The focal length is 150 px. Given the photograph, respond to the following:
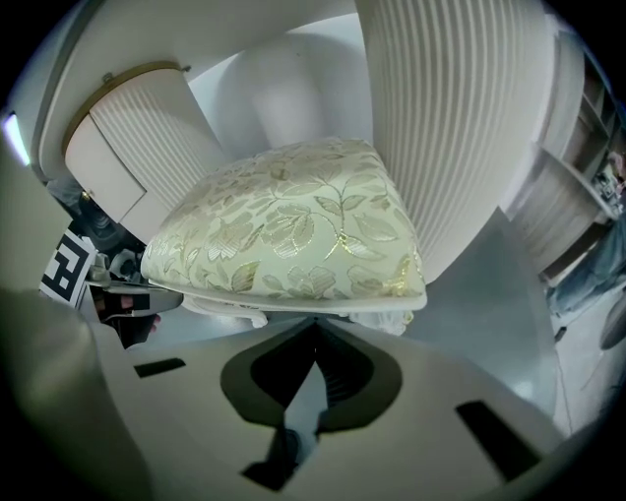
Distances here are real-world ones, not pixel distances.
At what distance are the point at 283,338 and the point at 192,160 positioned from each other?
1.444ft

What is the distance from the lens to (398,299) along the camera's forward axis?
0.078 m

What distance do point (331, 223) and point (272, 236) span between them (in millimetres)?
38

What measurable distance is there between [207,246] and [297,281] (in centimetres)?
8.1

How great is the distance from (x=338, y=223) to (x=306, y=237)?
0.80 inches

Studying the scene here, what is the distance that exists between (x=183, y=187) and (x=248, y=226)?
37.9cm

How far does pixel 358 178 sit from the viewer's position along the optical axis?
10.7 centimetres

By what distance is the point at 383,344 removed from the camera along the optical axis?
6.7cm

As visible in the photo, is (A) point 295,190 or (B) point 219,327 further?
(B) point 219,327

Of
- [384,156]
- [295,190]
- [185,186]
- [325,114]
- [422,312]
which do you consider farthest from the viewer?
[325,114]

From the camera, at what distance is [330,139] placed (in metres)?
0.177

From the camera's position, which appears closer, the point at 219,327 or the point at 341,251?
the point at 341,251

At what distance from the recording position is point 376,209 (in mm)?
87

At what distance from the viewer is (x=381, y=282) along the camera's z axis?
74 mm

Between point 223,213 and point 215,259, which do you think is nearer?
point 215,259

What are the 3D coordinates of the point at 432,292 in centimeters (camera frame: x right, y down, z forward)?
(39.4, 14.2, 40.4)

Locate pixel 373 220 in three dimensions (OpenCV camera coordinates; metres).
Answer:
(0.036, -0.017, 0.083)

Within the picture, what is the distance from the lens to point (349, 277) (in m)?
0.077

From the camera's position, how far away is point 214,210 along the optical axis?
0.129m

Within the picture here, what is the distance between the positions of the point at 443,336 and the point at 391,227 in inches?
19.74

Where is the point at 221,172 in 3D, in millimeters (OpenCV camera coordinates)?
(-147, -124, 201)

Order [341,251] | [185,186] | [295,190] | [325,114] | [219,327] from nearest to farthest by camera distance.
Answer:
[341,251], [295,190], [185,186], [325,114], [219,327]

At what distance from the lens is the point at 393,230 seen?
79 millimetres
